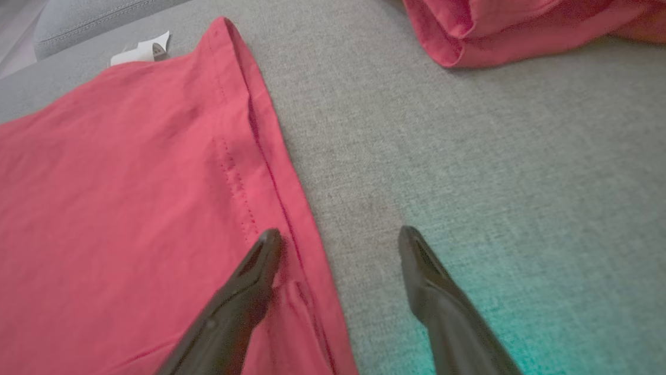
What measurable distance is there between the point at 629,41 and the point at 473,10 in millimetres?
91

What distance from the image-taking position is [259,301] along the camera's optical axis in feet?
0.266

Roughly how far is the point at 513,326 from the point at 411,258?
1.41 inches

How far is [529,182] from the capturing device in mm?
105

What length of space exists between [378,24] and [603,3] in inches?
4.20

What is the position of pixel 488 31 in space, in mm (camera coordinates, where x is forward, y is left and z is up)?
(127, -66, 67)

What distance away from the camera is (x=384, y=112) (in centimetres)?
13.4

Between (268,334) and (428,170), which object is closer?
(268,334)

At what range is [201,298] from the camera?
3.76 inches

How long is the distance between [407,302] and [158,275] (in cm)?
8.8

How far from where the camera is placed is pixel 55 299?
10.3 cm

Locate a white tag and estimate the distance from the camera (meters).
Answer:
(138, 51), 0.182 meters

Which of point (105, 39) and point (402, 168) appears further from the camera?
point (105, 39)

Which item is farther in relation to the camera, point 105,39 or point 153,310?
point 105,39

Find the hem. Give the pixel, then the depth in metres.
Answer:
(287,212), 0.109 metres

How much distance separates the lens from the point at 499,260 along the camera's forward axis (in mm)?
92

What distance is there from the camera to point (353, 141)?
126mm

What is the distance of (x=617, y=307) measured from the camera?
0.079m

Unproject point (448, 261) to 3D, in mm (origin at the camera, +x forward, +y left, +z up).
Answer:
(94, -38, -24)
